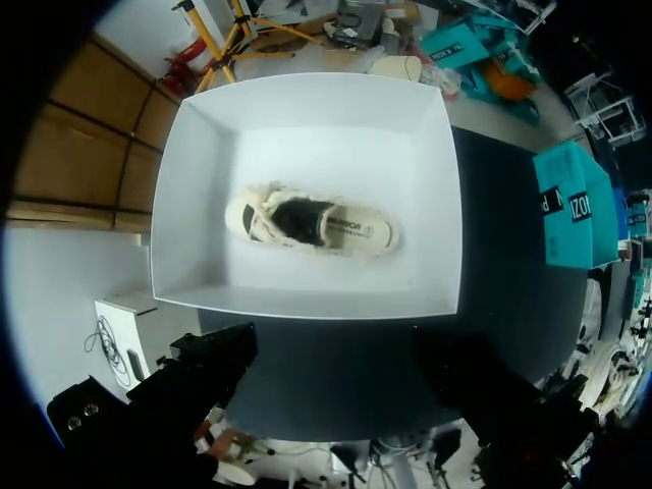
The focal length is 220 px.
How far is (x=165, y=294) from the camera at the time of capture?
23.0cm

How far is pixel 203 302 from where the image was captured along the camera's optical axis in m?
0.226

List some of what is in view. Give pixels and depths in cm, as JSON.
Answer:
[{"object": "white box", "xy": [195, 154], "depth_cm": 27.7}]

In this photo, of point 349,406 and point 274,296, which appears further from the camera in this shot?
point 349,406

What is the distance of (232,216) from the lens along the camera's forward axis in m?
0.292

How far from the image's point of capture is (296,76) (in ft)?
0.683

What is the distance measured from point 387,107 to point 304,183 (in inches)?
7.36

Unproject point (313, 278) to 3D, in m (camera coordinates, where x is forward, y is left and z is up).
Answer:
(0.345, 0.031, -0.044)

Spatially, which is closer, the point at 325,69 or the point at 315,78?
the point at 315,78

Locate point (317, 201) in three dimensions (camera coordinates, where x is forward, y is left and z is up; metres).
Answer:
(0.275, 0.020, 0.065)

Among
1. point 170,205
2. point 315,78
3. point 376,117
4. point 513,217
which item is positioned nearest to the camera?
point 315,78

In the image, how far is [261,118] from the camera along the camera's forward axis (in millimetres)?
310

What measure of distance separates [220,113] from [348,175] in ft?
0.823

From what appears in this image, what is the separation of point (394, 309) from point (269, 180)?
281 mm

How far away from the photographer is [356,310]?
232 millimetres

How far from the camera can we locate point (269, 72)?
1.010 m

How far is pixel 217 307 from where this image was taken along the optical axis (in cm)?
21.2

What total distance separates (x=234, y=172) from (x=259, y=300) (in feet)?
0.775
